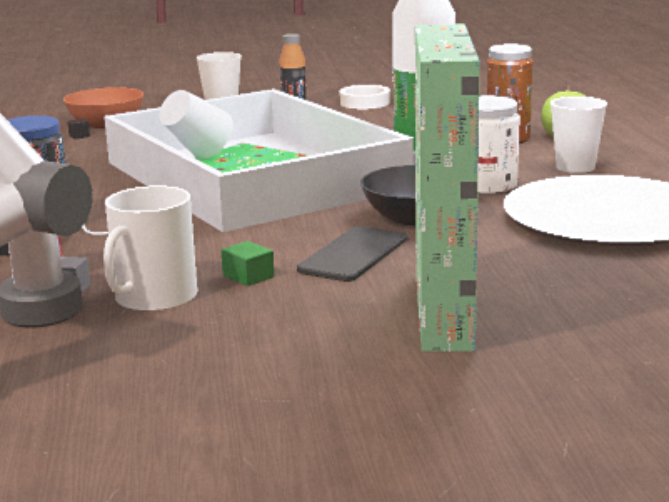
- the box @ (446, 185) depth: 1.03 metres.
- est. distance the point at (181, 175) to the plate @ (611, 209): 0.57 metres.
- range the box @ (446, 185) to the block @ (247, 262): 0.31 metres.
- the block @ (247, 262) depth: 1.25 metres.
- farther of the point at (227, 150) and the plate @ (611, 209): The point at (227, 150).
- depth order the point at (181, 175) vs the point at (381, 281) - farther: The point at (181, 175).
